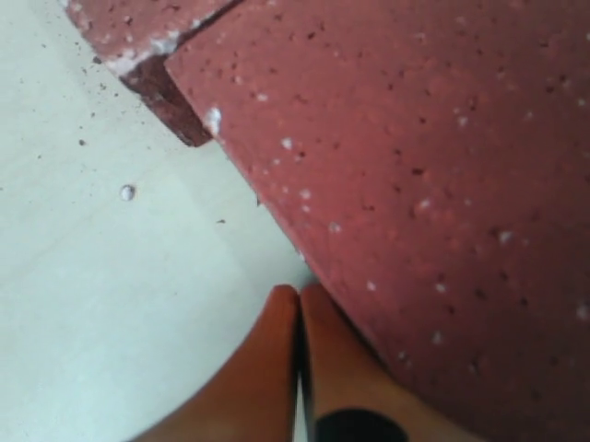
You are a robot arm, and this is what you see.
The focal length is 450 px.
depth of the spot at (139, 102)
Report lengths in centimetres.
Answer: 15.7 cm
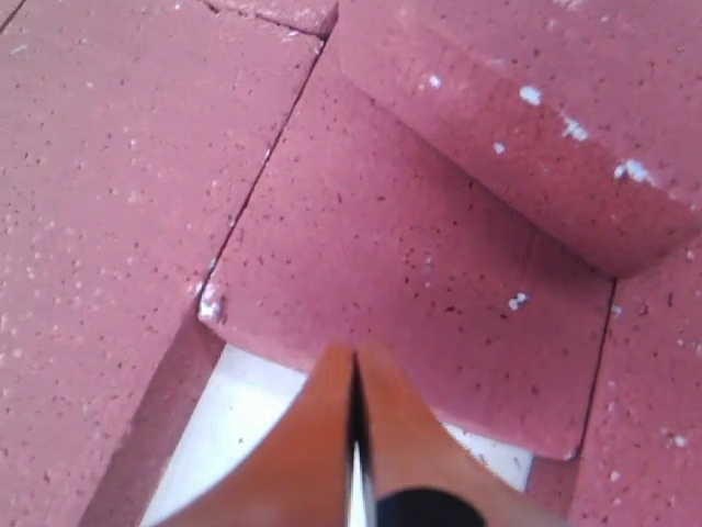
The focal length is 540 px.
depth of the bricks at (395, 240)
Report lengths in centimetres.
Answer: 17.5 cm
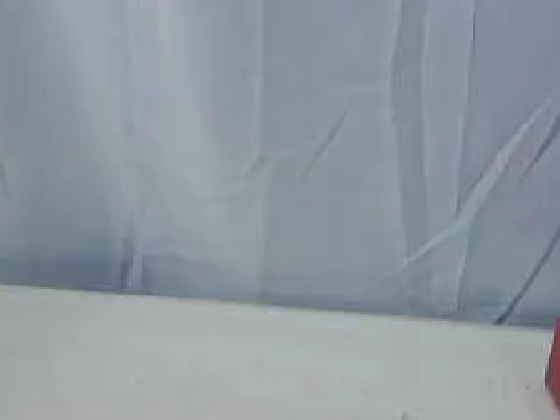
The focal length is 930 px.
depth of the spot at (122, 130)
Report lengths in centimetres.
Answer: 72.4 cm
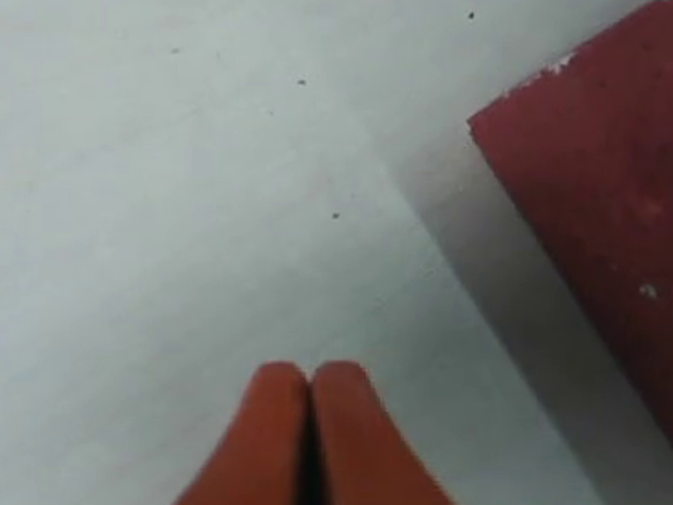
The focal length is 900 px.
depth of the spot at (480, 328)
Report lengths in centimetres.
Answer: 17.8 cm
